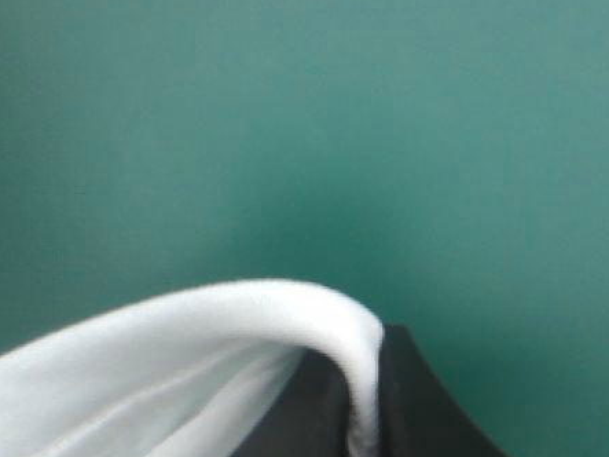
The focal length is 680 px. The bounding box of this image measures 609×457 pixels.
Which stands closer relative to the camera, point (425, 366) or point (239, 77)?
point (425, 366)

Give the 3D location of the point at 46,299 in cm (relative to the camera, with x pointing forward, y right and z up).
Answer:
(15.3, -5.6, -1.5)

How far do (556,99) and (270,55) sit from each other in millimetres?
64

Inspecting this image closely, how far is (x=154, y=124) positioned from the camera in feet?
0.495

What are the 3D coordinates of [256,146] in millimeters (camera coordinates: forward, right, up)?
(149, -11, 18)

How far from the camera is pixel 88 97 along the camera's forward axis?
152 millimetres

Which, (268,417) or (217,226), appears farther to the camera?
(217,226)

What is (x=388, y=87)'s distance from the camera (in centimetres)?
14.7

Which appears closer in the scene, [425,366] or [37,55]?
[425,366]

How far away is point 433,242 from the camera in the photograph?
5.80 inches

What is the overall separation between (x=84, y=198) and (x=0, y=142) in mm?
22

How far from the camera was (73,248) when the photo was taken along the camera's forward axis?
0.501ft

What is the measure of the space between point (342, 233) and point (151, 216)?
42mm

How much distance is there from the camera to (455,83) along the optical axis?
14.6 cm

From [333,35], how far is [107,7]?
0.050 meters

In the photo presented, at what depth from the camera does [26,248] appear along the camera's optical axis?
0.503ft

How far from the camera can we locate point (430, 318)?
0.485 feet

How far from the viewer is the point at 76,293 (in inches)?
6.02

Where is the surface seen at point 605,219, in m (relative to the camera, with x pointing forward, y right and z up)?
(0.145, 0.066, 0.002)

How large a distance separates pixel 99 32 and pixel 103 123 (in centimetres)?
2.0

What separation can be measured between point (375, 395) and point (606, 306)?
0.239ft
